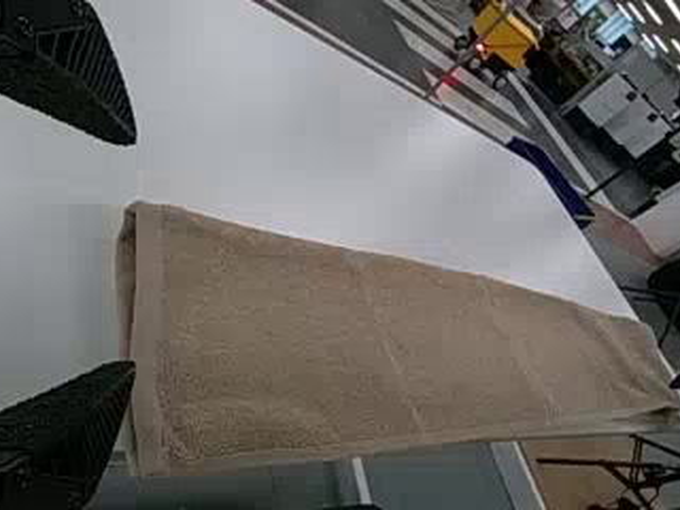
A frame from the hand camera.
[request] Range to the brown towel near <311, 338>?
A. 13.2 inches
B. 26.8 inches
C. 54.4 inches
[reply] A
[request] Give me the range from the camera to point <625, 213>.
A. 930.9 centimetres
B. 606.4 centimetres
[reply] B
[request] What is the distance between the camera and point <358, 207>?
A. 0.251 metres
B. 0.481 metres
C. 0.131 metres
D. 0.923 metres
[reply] B
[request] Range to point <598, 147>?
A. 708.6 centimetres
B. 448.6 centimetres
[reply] A
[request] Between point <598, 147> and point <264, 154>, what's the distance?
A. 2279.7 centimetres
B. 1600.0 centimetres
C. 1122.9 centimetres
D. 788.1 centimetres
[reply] D
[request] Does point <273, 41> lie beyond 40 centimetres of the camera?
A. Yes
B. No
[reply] A
